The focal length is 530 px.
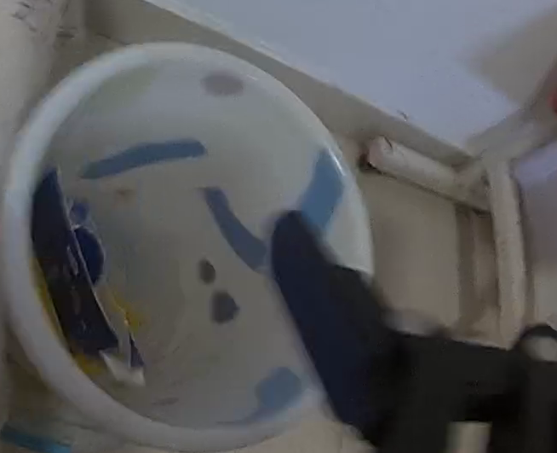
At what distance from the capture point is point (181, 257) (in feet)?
1.285

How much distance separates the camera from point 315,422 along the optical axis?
0.615m

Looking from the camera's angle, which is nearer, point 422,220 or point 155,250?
point 155,250

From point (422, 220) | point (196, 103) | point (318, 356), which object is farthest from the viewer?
point (422, 220)

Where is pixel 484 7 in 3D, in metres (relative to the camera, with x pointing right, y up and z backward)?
(0.257, 0.227, -0.547)

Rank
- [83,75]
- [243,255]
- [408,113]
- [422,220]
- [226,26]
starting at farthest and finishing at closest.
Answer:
[422,220], [408,113], [226,26], [243,255], [83,75]

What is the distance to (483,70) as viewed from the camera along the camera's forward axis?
2.138 feet

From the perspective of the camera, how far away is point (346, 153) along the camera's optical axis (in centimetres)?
75.8

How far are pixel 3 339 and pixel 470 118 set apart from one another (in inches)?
28.67

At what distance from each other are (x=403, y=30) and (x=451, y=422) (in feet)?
1.891

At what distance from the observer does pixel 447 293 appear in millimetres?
827

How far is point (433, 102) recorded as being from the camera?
71.4cm

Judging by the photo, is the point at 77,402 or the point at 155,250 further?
the point at 155,250

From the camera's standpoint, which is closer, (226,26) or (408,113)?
(226,26)

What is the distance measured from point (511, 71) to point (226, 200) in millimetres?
505

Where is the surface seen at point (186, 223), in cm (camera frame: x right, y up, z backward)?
(-6.6, 0.2, -37.8)

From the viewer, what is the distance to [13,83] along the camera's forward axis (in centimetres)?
17.7

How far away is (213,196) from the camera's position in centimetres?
35.1

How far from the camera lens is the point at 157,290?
392 mm

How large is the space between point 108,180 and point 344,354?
0.988 feet

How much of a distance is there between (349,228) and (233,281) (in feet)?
0.353

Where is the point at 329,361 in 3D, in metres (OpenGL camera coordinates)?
(0.011, -0.026, -0.101)
